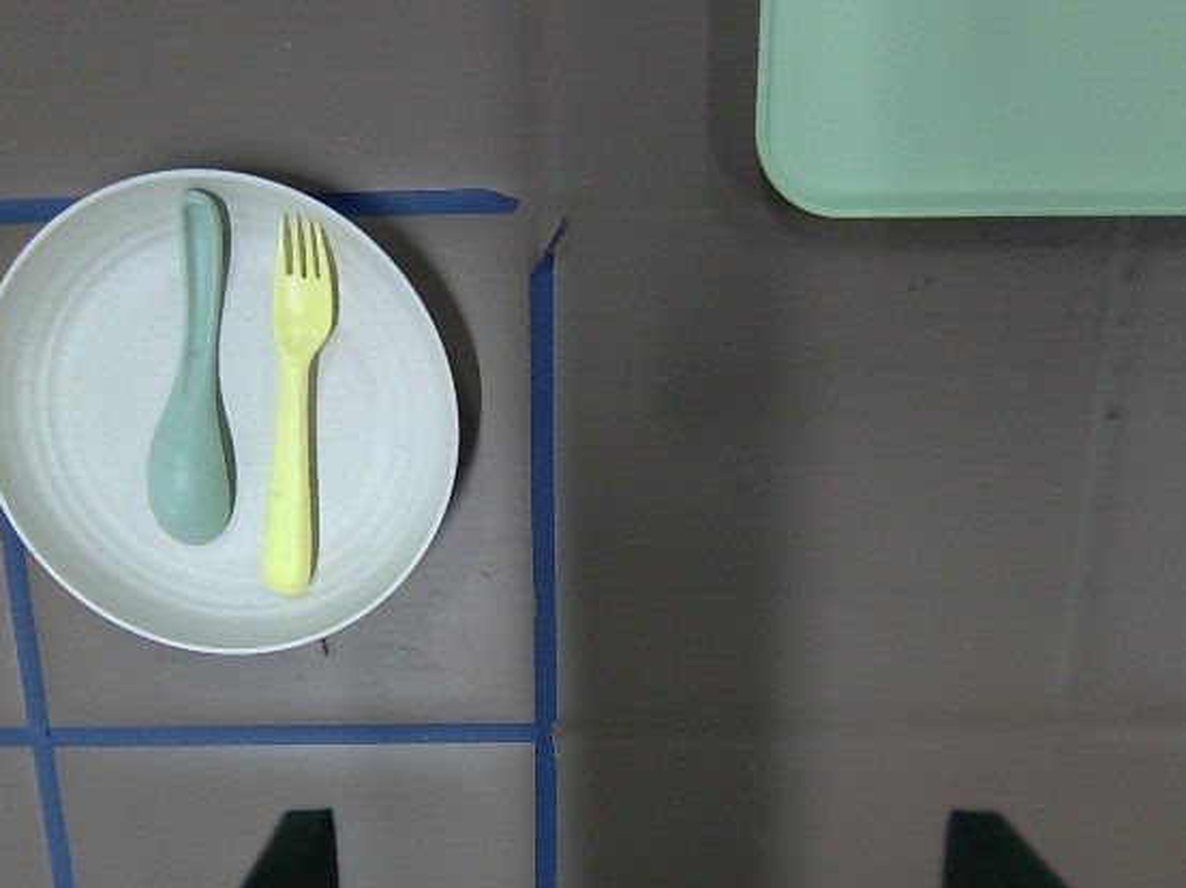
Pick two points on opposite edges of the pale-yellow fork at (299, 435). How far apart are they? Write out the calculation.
Real size ≈ 16.3 cm
Edges: (294, 596), (308, 219)
Apparent size = sqrt((308 - 294)^2 + (596 - 219)^2) = 377 px
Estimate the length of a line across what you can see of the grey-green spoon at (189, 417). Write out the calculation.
Real size ≈ 15.2 cm
Edges: (189, 191), (189, 544)
Apparent size = 544 - 191 = 353 px
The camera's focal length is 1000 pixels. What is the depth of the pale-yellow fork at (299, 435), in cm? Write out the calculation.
Depth = focal length * real size / apparent size = 1000 * 16.3 / 377 = 43.2 cm
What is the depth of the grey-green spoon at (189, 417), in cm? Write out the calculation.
Depth = focal length * real size / apparent size = 1000 * 15.2 / 353 = 43.1 cm
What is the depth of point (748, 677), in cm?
46.8
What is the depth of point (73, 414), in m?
0.437
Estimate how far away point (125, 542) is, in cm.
45.3
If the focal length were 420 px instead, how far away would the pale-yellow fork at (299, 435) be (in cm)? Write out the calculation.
Depth = focal length * real size / apparent size = 420 * 16.3 / 377 = 18.2 cm
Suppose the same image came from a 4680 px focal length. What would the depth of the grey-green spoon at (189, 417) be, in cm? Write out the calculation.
Depth = focal length * real size / apparent size = 4680 * 15.2 / 353 = 201.5 cm
